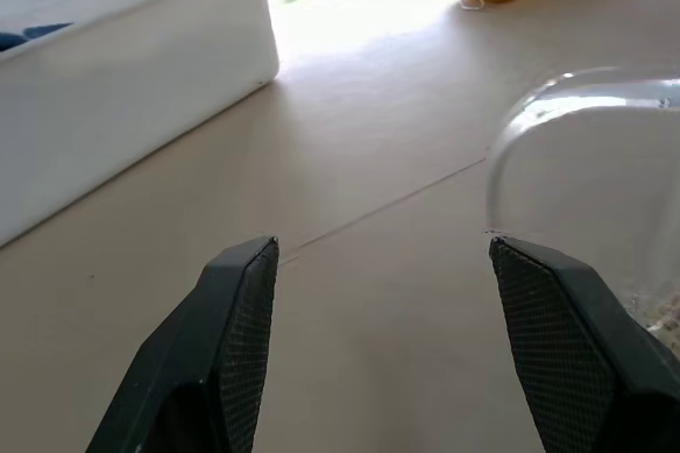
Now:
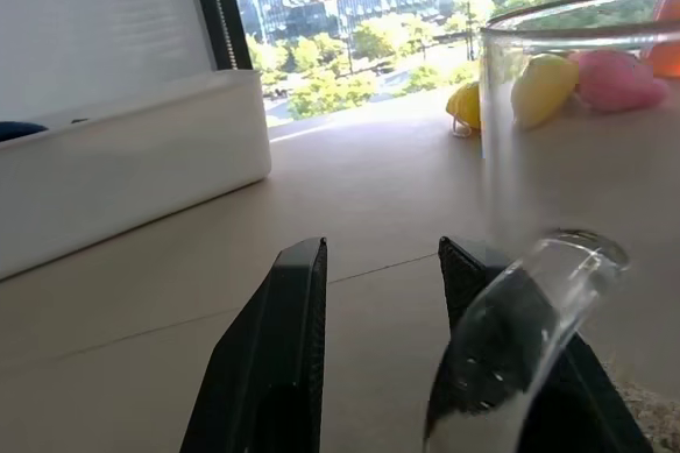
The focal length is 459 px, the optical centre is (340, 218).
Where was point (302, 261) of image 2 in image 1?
on the gripper
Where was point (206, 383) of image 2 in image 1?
on the gripper
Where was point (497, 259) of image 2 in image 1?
on the gripper
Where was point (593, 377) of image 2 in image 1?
on the gripper
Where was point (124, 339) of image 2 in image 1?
hidden
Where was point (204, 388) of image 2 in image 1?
on the gripper
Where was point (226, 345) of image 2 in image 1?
on the gripper
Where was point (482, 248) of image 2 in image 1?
on the gripper
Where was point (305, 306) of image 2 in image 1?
on the gripper
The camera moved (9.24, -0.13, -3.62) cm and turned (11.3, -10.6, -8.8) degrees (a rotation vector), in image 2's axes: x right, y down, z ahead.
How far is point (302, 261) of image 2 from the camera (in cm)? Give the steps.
Match in image 1: it moves with the camera, so can't triangulate
Depth: about 8.2 cm
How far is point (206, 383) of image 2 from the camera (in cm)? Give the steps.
Match in image 1: it moves with the camera, so can't triangulate
Depth: about 6.4 cm
